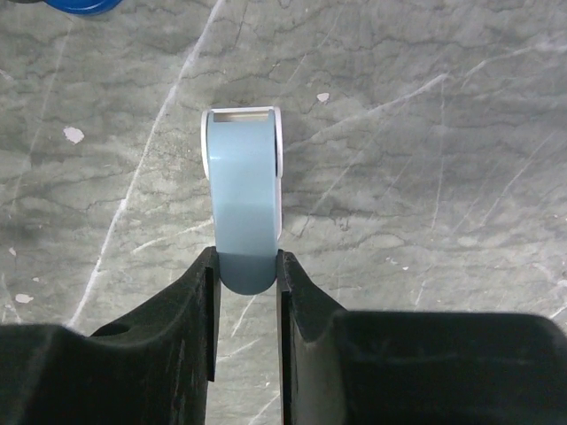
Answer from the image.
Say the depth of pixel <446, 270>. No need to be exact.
Looks like 20 cm.
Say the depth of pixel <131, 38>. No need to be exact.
Looks like 13 cm.
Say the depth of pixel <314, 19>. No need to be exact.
Looks like 13 cm.
